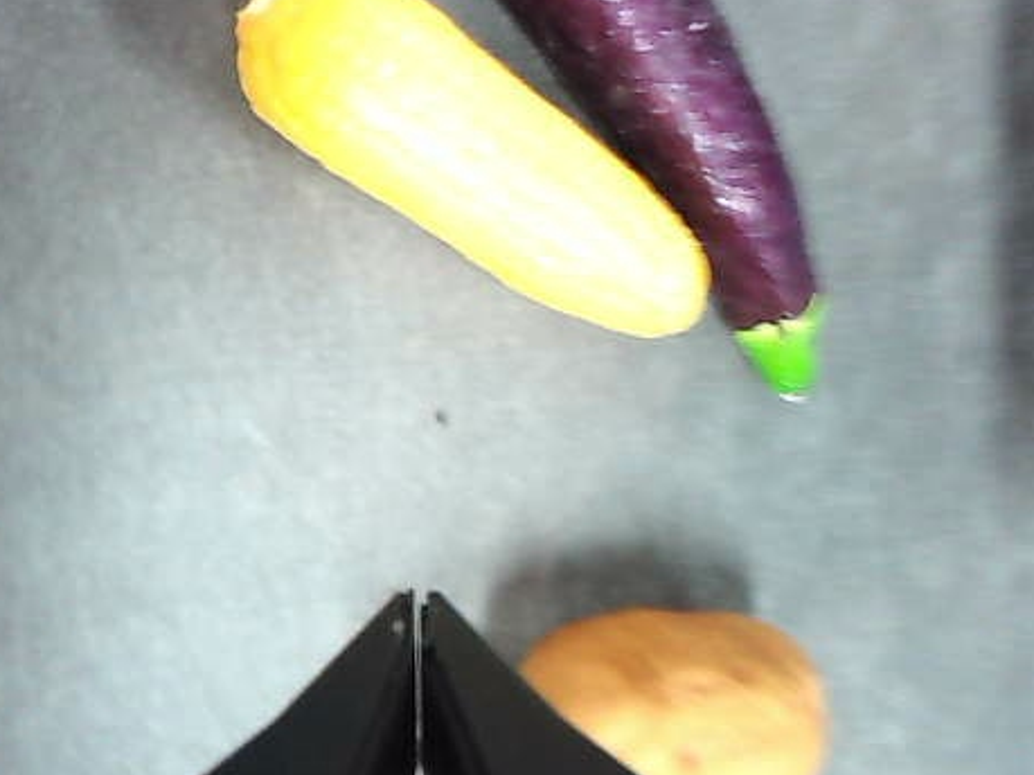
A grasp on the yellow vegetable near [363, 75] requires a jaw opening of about 4.0 centimeters.
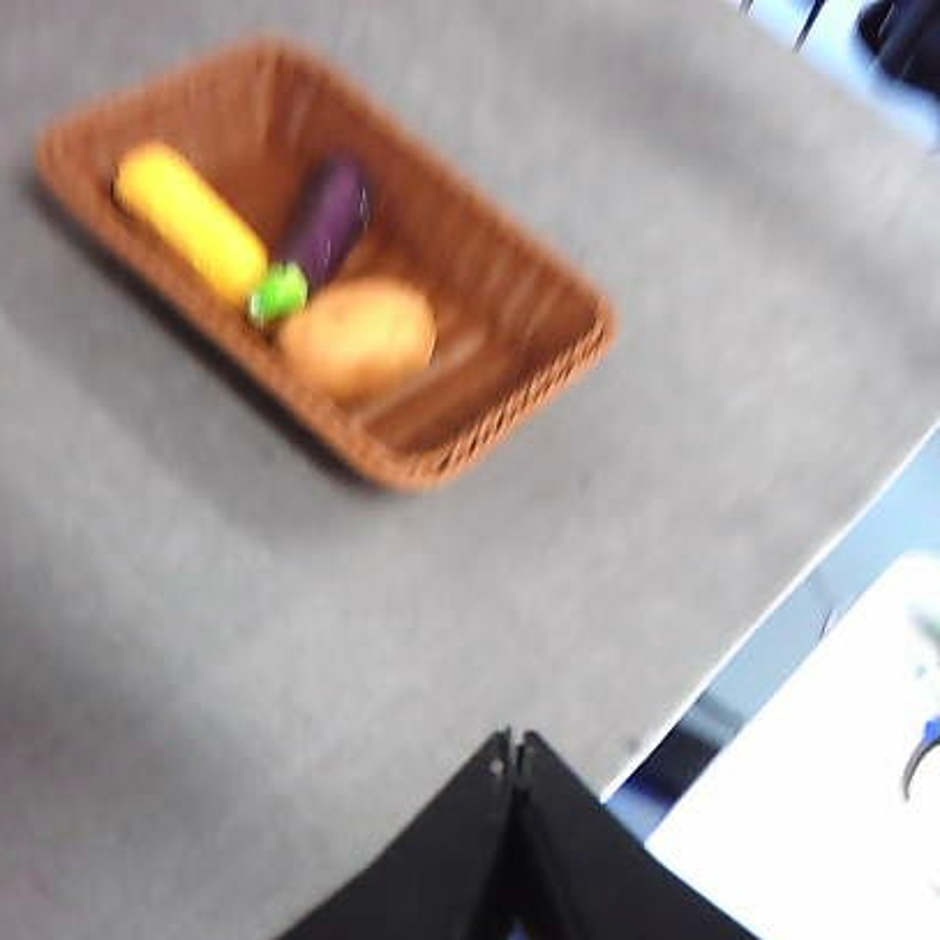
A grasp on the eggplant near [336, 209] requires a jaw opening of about 3.4 centimeters.
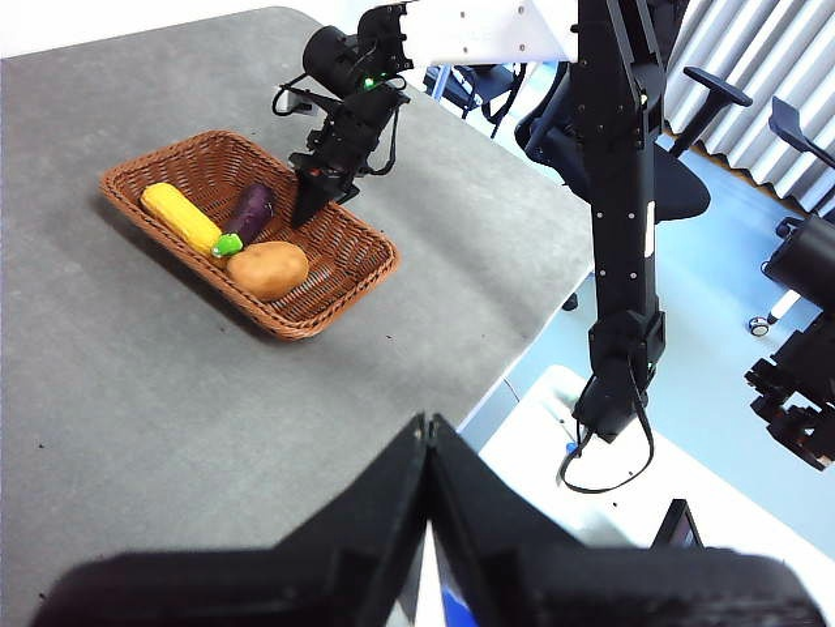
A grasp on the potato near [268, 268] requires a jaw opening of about 7.8 centimeters.
